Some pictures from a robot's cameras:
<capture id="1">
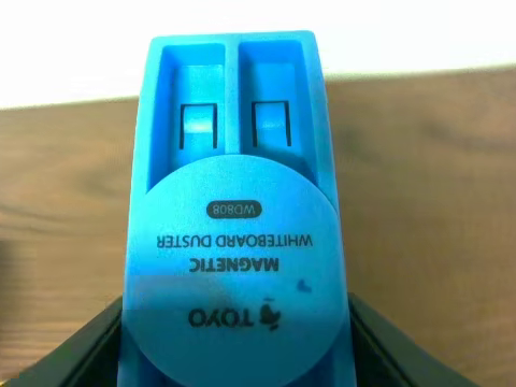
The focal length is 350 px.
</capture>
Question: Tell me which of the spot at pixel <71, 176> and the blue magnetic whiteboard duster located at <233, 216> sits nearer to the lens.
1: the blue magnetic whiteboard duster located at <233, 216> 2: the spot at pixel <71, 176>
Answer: 1

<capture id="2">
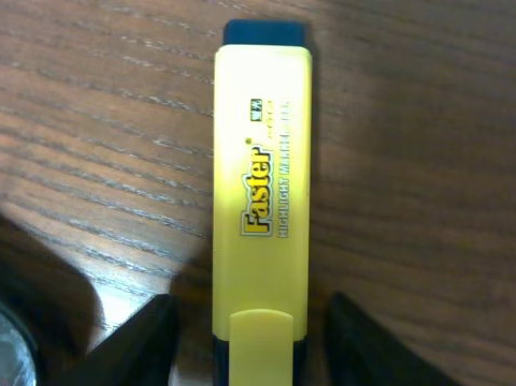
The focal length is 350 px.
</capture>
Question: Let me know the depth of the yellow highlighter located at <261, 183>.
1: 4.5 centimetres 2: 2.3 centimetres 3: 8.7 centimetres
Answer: 3

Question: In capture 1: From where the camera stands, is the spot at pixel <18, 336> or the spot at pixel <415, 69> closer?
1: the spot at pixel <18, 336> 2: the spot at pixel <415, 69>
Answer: 1

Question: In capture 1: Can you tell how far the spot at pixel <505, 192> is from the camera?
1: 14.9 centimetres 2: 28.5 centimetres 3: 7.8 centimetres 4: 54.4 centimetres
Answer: 2

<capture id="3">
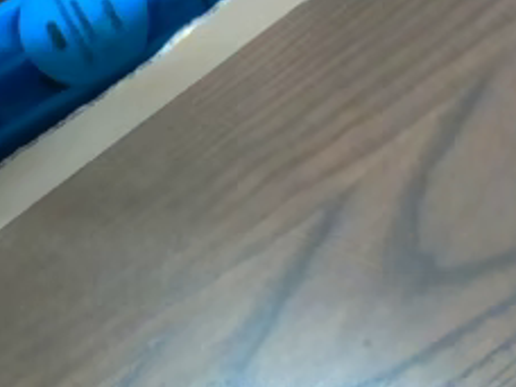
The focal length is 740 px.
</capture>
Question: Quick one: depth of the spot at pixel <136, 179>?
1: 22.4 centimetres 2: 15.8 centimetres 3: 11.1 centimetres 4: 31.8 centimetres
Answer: 4

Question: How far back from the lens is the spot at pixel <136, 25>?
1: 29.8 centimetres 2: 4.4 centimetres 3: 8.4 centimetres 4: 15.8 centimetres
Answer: 1

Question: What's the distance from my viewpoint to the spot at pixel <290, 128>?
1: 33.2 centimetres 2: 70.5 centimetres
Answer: 1

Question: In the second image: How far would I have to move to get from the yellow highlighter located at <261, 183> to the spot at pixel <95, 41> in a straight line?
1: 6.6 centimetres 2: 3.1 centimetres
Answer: 1

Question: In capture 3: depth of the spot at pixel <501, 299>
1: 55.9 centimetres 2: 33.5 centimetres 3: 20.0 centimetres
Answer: 2

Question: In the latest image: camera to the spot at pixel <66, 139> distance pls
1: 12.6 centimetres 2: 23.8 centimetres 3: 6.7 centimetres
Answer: 2

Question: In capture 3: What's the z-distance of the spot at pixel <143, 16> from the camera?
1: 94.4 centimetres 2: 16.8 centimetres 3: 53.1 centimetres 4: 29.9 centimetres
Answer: 4

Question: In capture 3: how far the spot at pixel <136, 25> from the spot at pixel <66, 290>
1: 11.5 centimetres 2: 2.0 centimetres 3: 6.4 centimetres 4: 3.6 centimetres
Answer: 1

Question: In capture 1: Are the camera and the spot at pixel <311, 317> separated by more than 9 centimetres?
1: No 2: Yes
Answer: 1

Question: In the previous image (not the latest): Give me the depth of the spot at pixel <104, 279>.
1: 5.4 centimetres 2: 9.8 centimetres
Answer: 2

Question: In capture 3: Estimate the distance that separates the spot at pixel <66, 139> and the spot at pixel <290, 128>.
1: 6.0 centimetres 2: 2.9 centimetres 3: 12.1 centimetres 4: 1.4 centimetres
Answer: 3

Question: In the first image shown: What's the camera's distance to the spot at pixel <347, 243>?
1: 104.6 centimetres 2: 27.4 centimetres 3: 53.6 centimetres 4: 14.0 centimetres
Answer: 2

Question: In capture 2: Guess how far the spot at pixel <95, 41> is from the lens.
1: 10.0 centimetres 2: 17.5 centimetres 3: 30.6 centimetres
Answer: 1

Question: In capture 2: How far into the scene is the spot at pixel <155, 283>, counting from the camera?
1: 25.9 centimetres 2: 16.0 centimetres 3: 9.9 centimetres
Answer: 3

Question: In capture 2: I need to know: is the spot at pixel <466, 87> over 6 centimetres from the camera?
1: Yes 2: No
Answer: 1

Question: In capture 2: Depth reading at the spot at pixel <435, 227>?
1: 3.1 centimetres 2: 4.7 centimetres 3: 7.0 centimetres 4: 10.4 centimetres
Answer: 4

